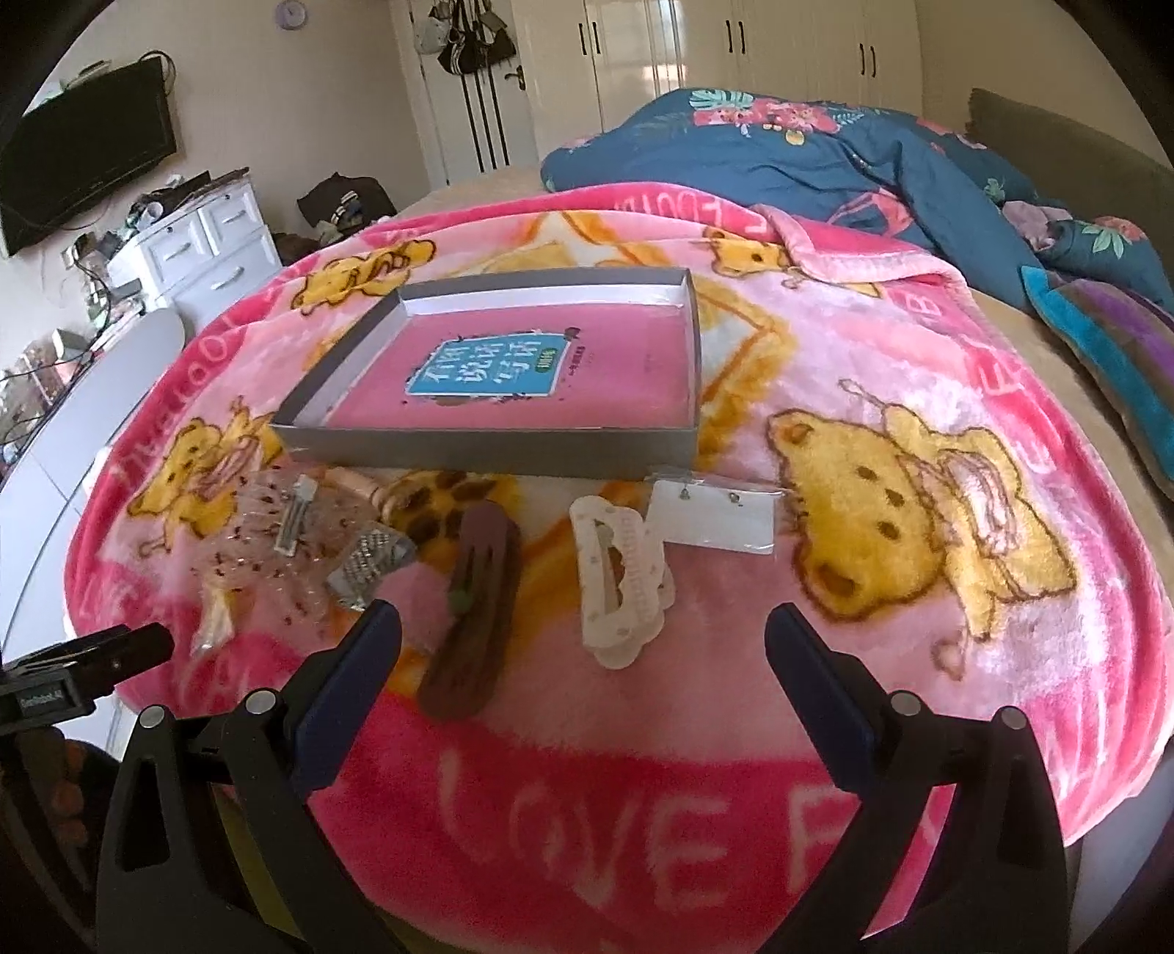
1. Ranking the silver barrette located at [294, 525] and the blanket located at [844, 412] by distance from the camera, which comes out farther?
The blanket
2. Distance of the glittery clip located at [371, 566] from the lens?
20.3 centimetres
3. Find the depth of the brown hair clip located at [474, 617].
19.6 centimetres
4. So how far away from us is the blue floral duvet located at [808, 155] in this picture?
44.2 centimetres
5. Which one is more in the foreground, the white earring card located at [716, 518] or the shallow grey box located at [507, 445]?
The white earring card
